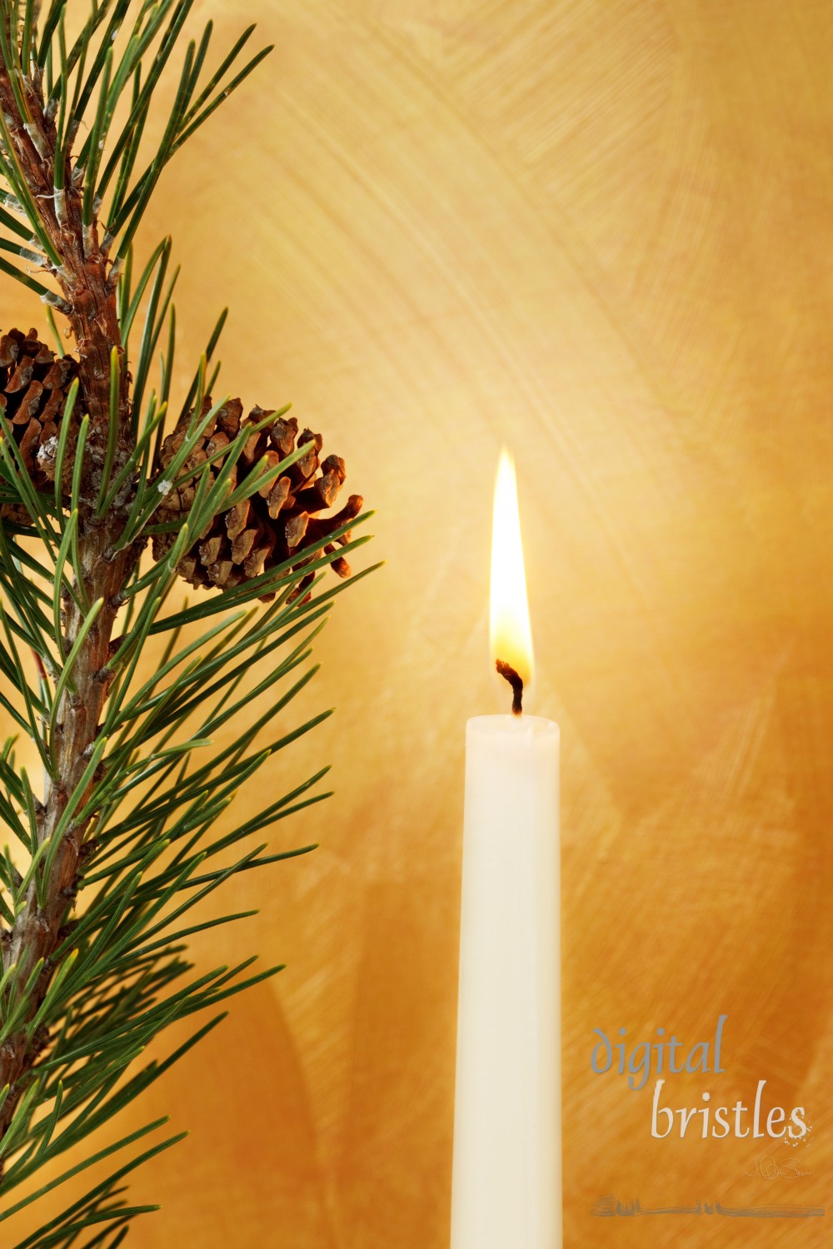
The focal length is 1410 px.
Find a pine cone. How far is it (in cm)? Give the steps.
Location: (261, 512)
Edge pixels: (154, 537), (344, 477)
Size in pixels = √((344 − 154)² + (537 − 477)²) = 199 px
True size ≈ 4.4 cm
Distance from the camera = focal length × true size / size in pixels = 1410 × 4.4 / 199 = 31.2 cm
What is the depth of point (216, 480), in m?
0.292
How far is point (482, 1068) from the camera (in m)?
0.278
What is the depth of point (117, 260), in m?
0.322
